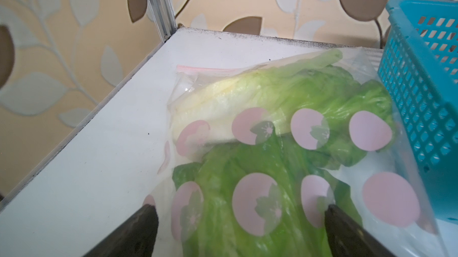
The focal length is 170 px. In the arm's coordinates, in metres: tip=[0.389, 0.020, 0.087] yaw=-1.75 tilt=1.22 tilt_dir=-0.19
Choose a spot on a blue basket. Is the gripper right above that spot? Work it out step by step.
Blue basket: at (419, 98)
Going straight down, the gripper lands at: (238, 240)
Error right in the image ≈ 0.170 m
Error up in the image ≈ 0.093 m
Image right, in the arm's axes = (cos(yaw), sin(yaw)) = (cos(-1.75), sin(-1.75)) = (-0.178, -0.984)
Image up, in the arm's axes = (-sin(yaw), cos(yaw)) = (0.984, -0.178)
Move = error right × image right + error up × image up = 0.170 × (-0.178, -0.984) + 0.093 × (0.984, -0.178) = (0.061, -0.184) m
New position = tip + move = (0.389, 0.020) + (0.061, -0.184) = (0.450, -0.164) m
Length of the move = √(0.061² + (-0.184)²) = 0.194 m
Lined up (within 0.02 m)? 0.194 ≥ 0.02, so no
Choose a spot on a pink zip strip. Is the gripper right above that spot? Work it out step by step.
Pink zip strip: at (208, 69)
Going straight down, the gripper lands at: (238, 240)
Error right in the image ≈ -0.055 m
Error up in the image ≈ 0.243 m
Image right, in the arm's axes = (cos(yaw), sin(yaw)) = (cos(-1.75), sin(-1.75)) = (-0.178, -0.984)
Image up, in the arm's axes = (-sin(yaw), cos(yaw)) = (0.984, -0.178)
Move = error right × image right + error up × image up = -0.055 × (-0.178, -0.984) + 0.243 × (0.984, -0.178) = (0.249, 0.011) m
New position = tip + move = (0.389, 0.020) + (0.249, 0.011) = (0.638, 0.031) m
Length of the move = √(0.249² + 0.011²) = 0.249 m
Lined up (within 0.02 m)? 0.249 ≥ 0.02, so no
